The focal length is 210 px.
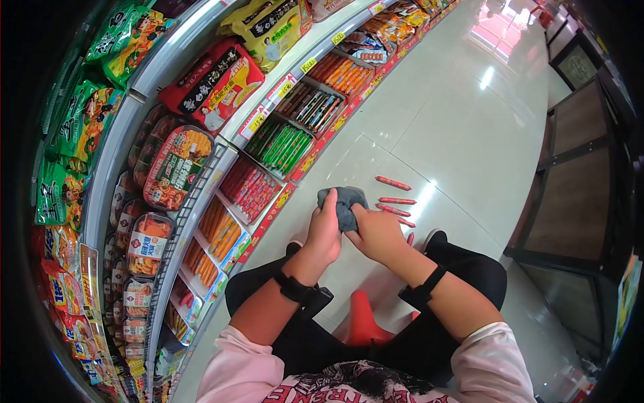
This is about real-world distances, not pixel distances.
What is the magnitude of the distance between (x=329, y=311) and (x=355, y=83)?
103.5 centimetres

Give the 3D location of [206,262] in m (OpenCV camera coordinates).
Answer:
(-0.592, 0.252, 0.797)

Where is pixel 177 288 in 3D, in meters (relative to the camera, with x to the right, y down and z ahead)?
(-0.868, 0.439, 0.830)

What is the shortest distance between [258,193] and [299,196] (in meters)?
0.221

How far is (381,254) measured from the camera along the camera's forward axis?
36.5 centimetres

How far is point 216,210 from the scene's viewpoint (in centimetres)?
77.2

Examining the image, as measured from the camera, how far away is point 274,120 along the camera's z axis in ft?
2.461

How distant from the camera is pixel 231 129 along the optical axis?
1.428 ft

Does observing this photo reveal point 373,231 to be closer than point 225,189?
Yes

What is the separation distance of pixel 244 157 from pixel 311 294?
25.75 inches

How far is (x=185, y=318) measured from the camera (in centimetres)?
73.3

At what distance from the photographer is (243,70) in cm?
35.6

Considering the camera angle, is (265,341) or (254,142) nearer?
(265,341)

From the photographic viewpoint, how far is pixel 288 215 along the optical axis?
36.69 inches

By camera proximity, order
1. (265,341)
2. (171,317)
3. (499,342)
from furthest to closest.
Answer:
(171,317)
(265,341)
(499,342)

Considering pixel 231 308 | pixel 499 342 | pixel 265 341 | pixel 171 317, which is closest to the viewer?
pixel 499 342

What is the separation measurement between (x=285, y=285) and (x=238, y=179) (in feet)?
1.940

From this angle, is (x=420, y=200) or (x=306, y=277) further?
(x=420, y=200)

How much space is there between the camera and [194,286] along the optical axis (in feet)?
2.411

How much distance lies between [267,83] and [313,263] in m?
0.433

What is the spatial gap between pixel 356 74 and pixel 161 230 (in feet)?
2.926

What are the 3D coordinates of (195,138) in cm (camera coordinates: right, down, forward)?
(-31.7, -16.0, 37.3)

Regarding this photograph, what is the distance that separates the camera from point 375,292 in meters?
0.861
